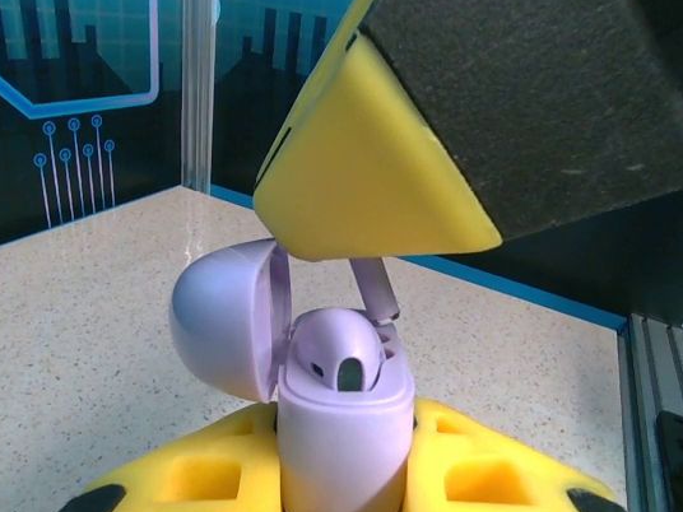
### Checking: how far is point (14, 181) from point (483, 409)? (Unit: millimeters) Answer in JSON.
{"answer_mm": 615}

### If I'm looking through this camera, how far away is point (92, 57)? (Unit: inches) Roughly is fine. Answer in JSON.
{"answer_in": 26}

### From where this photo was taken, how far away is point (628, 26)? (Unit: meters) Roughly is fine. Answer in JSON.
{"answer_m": 0.06}

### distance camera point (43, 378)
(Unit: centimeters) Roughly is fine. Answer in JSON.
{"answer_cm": 42}

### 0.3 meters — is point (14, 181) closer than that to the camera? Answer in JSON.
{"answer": false}

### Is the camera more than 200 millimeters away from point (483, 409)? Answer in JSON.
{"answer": true}

